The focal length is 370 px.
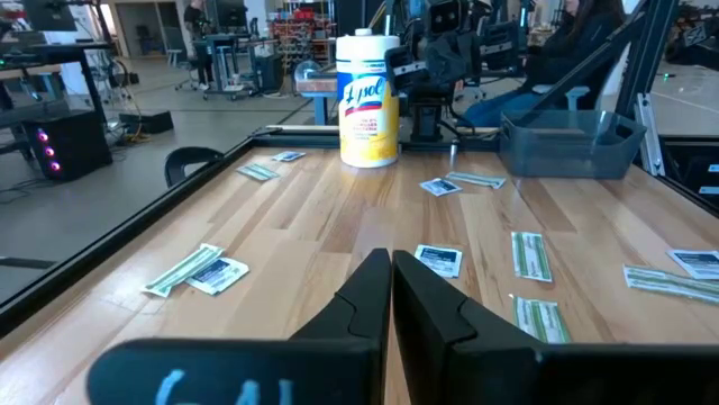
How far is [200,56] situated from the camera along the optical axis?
14.882ft

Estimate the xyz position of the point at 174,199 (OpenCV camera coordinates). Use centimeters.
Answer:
(-27.0, -1.0, 52.3)

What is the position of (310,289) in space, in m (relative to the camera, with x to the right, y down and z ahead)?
(-0.050, 0.081, 0.357)

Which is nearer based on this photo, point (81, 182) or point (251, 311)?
point (251, 311)

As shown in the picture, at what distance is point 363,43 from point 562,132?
0.331m

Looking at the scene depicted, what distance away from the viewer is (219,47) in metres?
4.485

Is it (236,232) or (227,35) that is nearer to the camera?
(236,232)

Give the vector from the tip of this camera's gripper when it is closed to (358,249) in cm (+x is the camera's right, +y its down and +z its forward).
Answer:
(-1.4, 2.9, 30.9)

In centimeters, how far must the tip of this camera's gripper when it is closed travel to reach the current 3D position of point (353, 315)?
4.6

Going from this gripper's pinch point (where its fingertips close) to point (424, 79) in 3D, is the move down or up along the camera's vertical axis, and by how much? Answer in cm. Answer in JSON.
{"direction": "up", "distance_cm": 20.9}

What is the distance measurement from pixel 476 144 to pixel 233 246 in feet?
1.661

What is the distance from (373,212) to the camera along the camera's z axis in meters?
0.497

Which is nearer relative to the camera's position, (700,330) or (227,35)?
(700,330)

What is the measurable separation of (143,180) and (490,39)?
114.51 inches

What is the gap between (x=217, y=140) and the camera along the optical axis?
3.115 metres

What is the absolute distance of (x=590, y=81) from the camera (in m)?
0.675

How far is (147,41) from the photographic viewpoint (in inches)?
184.84

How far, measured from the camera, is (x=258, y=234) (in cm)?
45.2

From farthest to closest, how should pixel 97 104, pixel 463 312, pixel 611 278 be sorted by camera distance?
pixel 97 104
pixel 611 278
pixel 463 312

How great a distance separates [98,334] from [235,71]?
15.835 feet

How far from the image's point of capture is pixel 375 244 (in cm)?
42.7

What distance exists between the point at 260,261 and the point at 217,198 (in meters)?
0.195

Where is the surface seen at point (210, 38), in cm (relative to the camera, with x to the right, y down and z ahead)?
(-184.4, -204.4, 440.0)

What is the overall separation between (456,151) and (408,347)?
0.670 meters

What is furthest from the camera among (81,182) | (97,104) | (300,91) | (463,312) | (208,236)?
(97,104)

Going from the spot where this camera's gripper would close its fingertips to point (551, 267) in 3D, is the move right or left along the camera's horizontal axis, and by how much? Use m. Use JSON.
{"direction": "right", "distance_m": 0.187}

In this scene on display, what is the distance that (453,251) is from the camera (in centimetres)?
40.9
